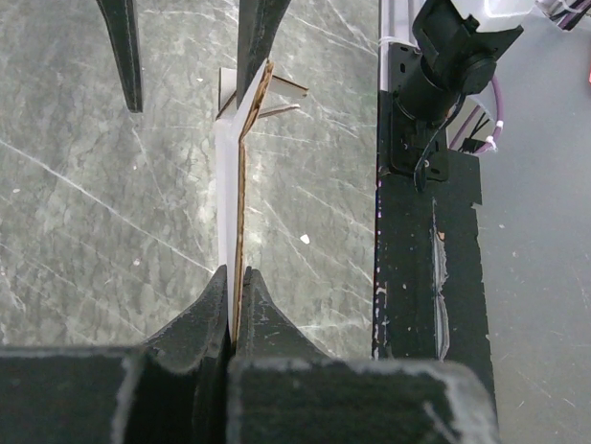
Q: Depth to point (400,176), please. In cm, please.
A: 47.3 centimeters
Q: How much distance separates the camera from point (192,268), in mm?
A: 371 millimeters
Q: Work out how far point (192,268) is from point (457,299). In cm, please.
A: 26.2 centimeters
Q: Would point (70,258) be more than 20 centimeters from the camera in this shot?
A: yes
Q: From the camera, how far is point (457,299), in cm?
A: 42.3 centimeters
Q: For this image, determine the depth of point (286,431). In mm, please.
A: 30 millimeters
